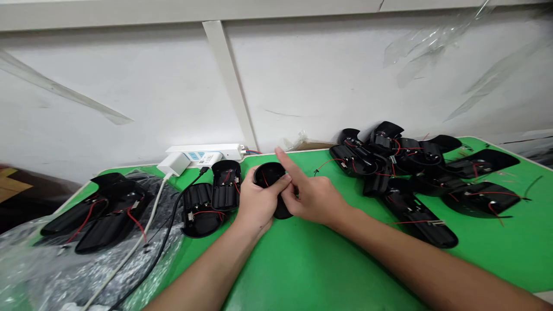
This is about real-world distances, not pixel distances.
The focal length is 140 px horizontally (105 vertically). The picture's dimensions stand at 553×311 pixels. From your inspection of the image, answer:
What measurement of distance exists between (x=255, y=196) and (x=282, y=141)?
0.24m

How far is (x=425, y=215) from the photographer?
9.34 inches

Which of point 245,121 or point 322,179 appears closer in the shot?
point 322,179

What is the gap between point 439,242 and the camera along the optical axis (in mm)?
209

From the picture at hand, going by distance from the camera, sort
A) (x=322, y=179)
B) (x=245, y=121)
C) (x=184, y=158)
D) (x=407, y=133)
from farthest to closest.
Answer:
1. (x=407, y=133)
2. (x=184, y=158)
3. (x=245, y=121)
4. (x=322, y=179)

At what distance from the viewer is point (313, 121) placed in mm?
358

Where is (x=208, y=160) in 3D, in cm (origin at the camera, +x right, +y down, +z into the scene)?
(-16.4, 1.4, 31.4)

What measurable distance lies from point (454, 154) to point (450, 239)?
34.0cm

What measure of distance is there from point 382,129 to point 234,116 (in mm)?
402

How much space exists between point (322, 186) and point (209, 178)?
28.8 cm

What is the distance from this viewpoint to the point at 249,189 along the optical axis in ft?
0.72

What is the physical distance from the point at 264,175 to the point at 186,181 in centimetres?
23.1

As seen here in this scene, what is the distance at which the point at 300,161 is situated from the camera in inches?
14.42

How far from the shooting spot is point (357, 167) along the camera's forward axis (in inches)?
13.37

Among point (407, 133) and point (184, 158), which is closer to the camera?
point (184, 158)

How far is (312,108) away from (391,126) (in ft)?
0.81

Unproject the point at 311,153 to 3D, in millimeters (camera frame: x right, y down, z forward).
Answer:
(91, -9, 393)

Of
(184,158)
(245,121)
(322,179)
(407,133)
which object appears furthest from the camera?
(407,133)

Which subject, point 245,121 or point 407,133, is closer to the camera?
point 245,121

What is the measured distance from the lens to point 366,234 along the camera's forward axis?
0.591 feet

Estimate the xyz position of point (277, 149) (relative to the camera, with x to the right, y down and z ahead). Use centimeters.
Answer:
(-0.3, -1.0, 19.1)

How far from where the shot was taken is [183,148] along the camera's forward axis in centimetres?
35.4

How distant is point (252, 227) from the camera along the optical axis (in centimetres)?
18.5
